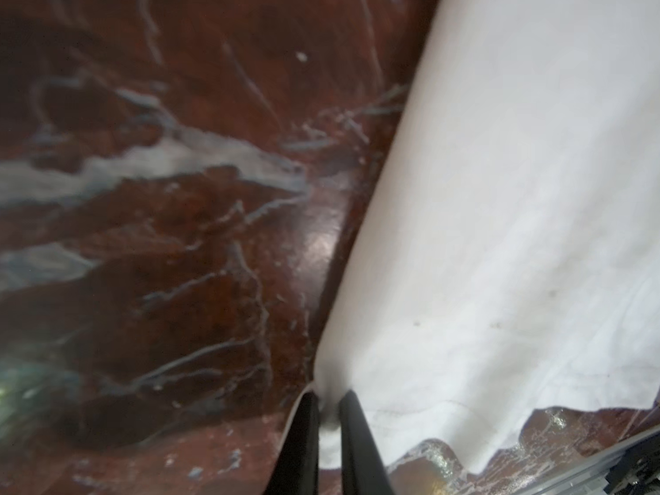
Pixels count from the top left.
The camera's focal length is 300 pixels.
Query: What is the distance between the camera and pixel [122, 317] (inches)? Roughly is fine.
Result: approximately 3 inches
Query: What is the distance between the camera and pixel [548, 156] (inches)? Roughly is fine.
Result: approximately 3 inches
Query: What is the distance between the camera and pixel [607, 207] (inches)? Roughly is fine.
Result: approximately 3 inches
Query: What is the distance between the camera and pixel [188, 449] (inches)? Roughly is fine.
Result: approximately 4 inches
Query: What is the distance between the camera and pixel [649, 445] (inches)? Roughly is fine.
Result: approximately 12 inches
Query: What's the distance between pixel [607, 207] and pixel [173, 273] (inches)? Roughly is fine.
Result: approximately 5 inches
